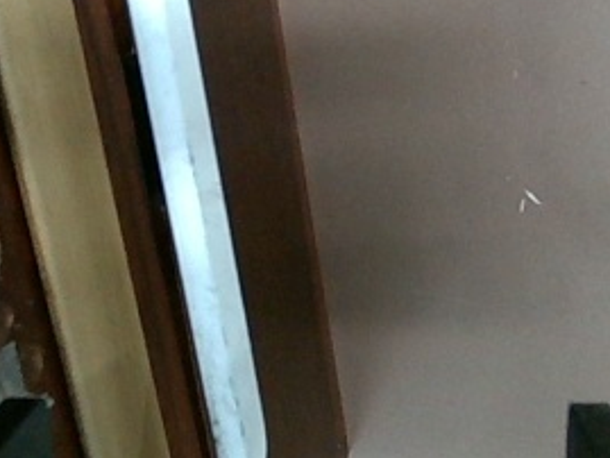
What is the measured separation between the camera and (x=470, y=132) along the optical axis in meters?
0.315

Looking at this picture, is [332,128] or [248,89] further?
[332,128]

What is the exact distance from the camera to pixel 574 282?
0.324m

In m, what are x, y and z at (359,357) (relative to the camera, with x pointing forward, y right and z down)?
(0.365, 0.023, 0.051)

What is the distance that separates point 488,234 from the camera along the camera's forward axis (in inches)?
12.91

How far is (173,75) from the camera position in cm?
17.0

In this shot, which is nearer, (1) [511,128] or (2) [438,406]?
(1) [511,128]

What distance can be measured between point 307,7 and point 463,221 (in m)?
0.098

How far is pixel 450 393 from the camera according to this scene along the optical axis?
14.10 inches

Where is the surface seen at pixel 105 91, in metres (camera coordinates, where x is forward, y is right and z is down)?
(0.205, -0.046, -0.032)

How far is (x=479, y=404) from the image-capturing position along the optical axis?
35.6 cm

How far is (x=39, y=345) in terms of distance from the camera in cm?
18.5

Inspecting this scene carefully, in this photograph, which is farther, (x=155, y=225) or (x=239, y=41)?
(x=239, y=41)

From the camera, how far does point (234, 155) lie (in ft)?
0.913

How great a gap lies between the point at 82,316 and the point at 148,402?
0.035m

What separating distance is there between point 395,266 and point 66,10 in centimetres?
18.8

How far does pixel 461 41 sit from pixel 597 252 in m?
0.092

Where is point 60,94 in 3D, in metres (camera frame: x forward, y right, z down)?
(0.187, -0.052, -0.029)

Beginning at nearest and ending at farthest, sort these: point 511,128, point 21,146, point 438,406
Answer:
point 21,146
point 511,128
point 438,406

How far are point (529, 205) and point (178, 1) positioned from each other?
0.187m

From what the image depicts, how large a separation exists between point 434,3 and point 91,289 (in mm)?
167

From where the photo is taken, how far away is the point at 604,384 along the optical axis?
0.336 metres

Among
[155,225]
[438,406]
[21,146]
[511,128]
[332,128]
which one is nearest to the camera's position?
[21,146]
